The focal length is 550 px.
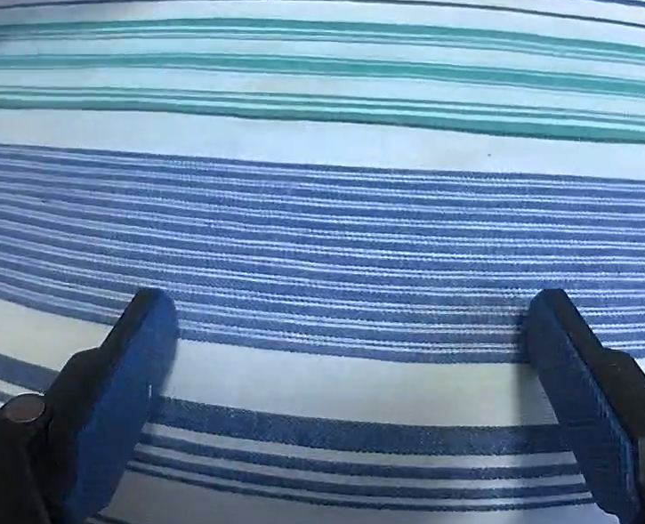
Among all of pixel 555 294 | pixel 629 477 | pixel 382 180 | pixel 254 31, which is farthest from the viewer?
pixel 254 31

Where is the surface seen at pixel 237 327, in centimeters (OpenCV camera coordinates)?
(-2.0, 1.6, 12.6)

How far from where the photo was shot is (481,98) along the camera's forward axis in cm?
15.5

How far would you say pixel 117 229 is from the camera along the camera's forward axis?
140 mm

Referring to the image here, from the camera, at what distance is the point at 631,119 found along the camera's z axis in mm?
148

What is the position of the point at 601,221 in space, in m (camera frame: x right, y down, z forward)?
(0.074, -0.008, 0.133)

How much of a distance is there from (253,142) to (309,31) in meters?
0.05

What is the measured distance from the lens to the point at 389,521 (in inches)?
4.11

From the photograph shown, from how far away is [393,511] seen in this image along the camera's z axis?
0.10 m

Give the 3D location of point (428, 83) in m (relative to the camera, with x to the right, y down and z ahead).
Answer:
(0.032, -0.054, 0.159)

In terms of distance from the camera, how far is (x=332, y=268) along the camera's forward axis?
13.2 cm

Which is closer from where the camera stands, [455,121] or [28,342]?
[28,342]

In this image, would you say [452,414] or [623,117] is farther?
[623,117]

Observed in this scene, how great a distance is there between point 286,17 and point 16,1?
0.13m

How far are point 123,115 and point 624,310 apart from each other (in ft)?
0.50

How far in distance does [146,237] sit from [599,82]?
147mm

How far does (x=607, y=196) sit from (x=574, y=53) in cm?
6.0

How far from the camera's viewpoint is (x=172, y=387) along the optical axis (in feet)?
0.39

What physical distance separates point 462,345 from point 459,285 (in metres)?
0.01

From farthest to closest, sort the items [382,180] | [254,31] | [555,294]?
1. [254,31]
2. [382,180]
3. [555,294]

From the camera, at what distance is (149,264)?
0.14 metres

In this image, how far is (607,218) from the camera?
133 mm

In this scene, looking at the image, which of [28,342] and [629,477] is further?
[28,342]
